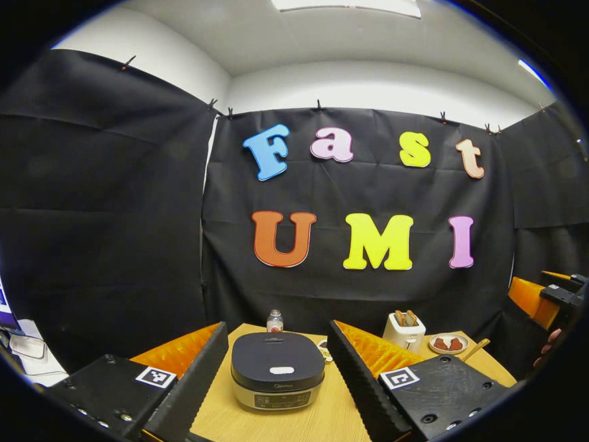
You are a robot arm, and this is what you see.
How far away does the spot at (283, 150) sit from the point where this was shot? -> Approx. 111.5 cm
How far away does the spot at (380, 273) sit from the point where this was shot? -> Approx. 92.2 cm
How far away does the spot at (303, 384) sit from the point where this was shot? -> Approx. 28.6 cm
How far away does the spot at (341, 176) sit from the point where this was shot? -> Approx. 104.7 cm
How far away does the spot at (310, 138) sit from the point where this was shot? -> Approx. 111.5 cm
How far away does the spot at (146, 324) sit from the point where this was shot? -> Approx. 69.4 cm
